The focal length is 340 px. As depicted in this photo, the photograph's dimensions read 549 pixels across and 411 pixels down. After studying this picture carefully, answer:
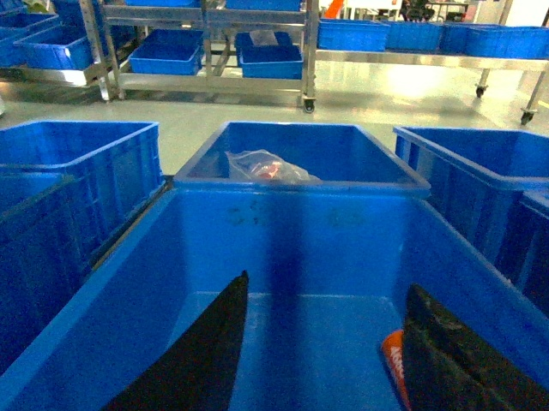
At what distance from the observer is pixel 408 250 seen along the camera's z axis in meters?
0.446

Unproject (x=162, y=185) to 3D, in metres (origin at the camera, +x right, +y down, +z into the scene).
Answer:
(-0.306, -0.071, 0.891)

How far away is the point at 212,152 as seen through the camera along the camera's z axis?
2.140 ft

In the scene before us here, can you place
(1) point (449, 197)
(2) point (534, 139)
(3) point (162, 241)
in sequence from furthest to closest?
(2) point (534, 139), (1) point (449, 197), (3) point (162, 241)

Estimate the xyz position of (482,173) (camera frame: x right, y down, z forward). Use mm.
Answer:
(297, -58, 503)

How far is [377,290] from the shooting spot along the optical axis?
1.619ft

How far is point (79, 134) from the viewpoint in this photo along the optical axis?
2.930 ft

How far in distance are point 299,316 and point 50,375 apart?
1.021 ft

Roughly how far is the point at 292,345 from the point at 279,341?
0.70 inches

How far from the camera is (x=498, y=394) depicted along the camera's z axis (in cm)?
6.1

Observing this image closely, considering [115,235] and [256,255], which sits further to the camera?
[115,235]

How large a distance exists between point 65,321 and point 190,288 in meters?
0.271

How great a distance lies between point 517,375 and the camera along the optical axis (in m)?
0.065

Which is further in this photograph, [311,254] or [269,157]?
[269,157]

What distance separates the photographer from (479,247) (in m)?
0.532

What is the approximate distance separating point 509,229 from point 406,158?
1.155 feet

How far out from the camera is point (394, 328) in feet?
1.460

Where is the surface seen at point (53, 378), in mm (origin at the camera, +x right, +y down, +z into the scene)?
(-129, 95, 195)

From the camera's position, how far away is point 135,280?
306 millimetres

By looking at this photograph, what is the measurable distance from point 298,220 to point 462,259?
0.199 metres

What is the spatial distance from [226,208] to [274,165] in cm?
25.3

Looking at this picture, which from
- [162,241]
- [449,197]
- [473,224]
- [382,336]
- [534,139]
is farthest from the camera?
[534,139]

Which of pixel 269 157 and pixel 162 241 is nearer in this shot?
pixel 162 241
